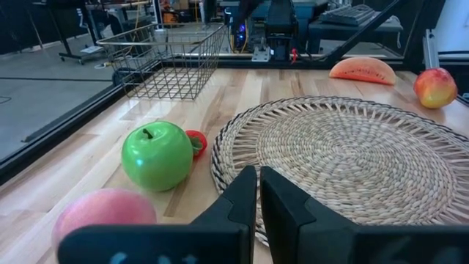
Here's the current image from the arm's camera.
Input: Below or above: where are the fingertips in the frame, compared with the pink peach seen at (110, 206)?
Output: above
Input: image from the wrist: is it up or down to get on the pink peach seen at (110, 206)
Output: down
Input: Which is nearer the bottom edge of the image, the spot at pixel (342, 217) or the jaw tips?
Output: the spot at pixel (342, 217)
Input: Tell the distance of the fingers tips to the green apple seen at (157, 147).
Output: 15.6 cm
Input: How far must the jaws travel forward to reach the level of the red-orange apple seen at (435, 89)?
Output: 29.8 cm
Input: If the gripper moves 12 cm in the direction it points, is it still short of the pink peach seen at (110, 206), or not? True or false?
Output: false
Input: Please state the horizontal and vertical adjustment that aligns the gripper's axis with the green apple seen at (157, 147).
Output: 9.0 cm to the left and 3.8 cm down
